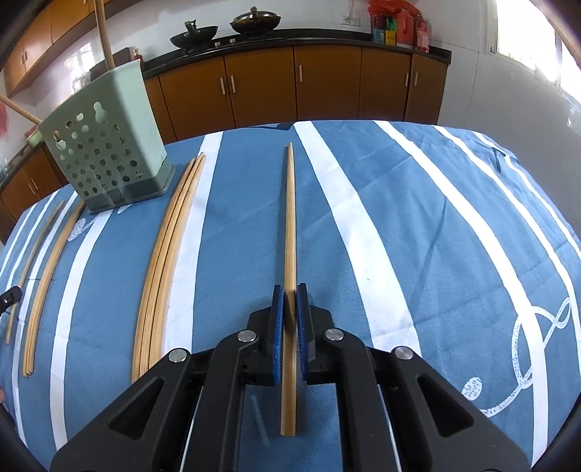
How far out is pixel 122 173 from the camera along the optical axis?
0.177 meters

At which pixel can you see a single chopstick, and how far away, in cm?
(289, 217), 16.9 cm

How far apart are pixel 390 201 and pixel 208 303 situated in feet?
0.539

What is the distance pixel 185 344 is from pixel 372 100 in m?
1.570

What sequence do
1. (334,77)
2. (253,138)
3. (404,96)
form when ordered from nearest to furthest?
1. (253,138)
2. (334,77)
3. (404,96)

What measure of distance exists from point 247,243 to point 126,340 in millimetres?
115

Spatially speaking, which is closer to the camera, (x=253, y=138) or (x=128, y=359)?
(x=128, y=359)

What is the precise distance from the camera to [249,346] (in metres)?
0.074

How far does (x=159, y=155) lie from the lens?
20.1 cm

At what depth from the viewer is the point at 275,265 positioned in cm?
14.6

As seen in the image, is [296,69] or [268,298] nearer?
[268,298]

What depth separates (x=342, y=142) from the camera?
0.257 meters

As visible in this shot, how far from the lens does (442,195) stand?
188 mm

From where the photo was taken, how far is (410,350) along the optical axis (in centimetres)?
6.4

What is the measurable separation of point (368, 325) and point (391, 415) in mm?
65

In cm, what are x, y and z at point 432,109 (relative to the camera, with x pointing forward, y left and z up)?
(126.7, -109.2, 97.2)

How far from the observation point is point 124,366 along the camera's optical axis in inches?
3.82

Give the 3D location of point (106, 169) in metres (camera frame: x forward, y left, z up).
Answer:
(0.167, 0.192, 0.070)
